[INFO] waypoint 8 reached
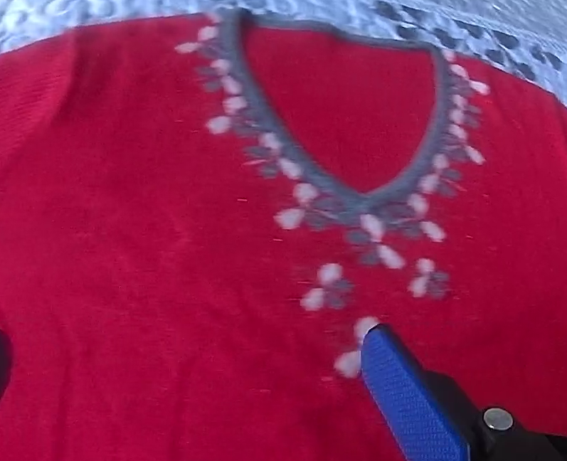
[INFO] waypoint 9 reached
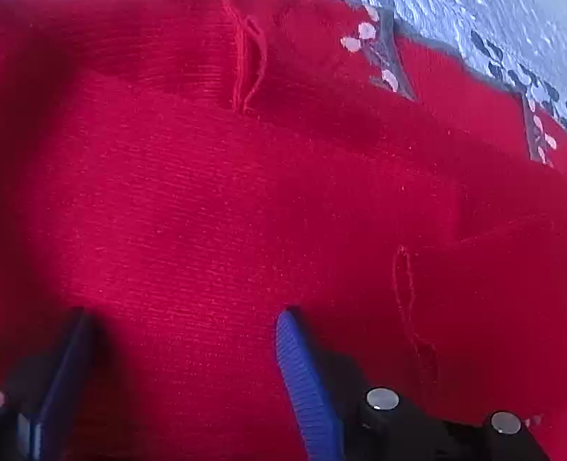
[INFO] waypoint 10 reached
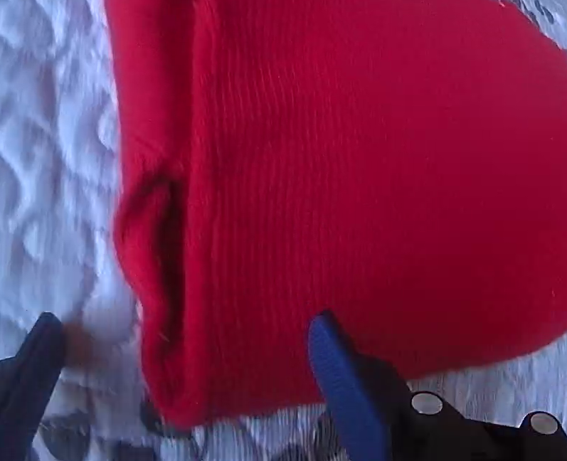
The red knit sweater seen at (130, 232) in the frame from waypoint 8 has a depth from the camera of 19 cm.
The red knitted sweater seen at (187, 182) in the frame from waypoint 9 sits 13 cm from the camera.
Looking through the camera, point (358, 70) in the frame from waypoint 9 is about 21 cm away.
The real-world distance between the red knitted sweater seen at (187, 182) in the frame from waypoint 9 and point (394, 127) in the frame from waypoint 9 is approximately 10 cm.
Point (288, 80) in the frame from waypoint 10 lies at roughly 16 cm from the camera.
